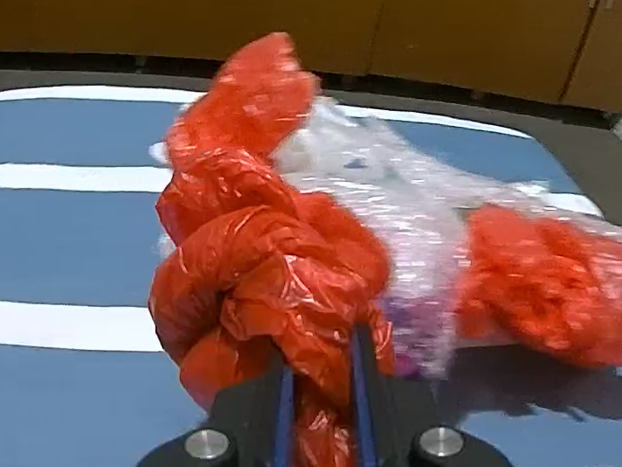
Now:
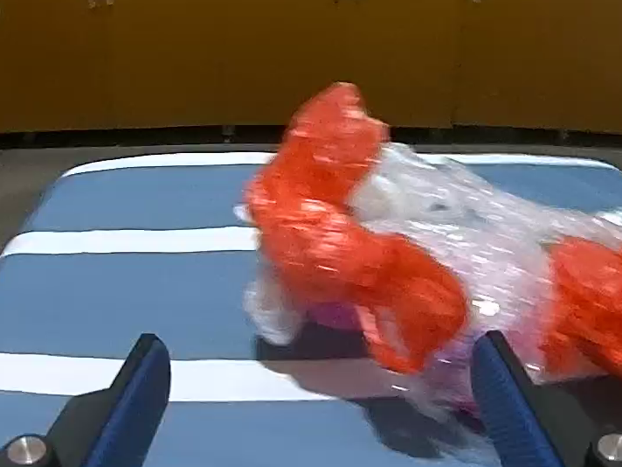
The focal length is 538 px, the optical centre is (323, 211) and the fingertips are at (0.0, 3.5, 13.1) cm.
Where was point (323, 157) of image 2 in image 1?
[252, 108]
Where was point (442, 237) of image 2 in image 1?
[364, 198]
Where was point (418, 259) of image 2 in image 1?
[340, 220]
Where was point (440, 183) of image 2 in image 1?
[363, 141]
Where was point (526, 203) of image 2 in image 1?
[446, 167]
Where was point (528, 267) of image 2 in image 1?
[447, 234]
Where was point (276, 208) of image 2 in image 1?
[197, 155]
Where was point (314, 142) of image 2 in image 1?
[243, 91]
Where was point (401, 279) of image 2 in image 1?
[321, 238]
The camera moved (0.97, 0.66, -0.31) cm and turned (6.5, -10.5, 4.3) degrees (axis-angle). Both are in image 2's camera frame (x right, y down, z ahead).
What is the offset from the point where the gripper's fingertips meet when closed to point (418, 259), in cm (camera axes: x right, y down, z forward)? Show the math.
Same point in image 1: (340, 220)
Lens distortion: small
Without the rotation = (340, 220) rotated by (-6.5, 10.5, -4.3) degrees = (444, 277)
Disparity in x = 444 - 418 = 26 px
Pixels from centre = 444 - 323 = 121 px
Depth = (focal length · move right - pixels from centre · move ahead) / disparity = (538 · 0.97 - 121 · (-0.31)) / 26 = (521.86 - (-37.51)) / 26 = 559.37 / 26 = 21.5 cm
Right of the camera = (x - centre x) · depth / focal length = (418 - 323) · 21.5 / 538 = 3.8 cm
Down from the camera = (y - centre y) · depth / focal length = (259 - 211) · 21.5 / 538 = 1.9 cm
Offset = (right, down, depth) - fingertips = (3.8, 1.9, 21.5) - (0.0, 3.5, 13.1) = (3.8, -1.6, 8.4) cm
Between the fingers? no
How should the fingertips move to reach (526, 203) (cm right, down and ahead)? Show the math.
Same point in image 1: (446, 167)
Lens distortion: too large to triangulate
Depth ≈ 31.3 cm
Right of the camera ≈ 12.4 cm
Down from the camera ≈ -0.5 cm
Offset = (right, down, depth) - fingertips = (12.4, -0.5, 31.3) - (0.0, 3.5, 13.1) = (12.4, -4.0, 18.2) cm
Between the fingers? no
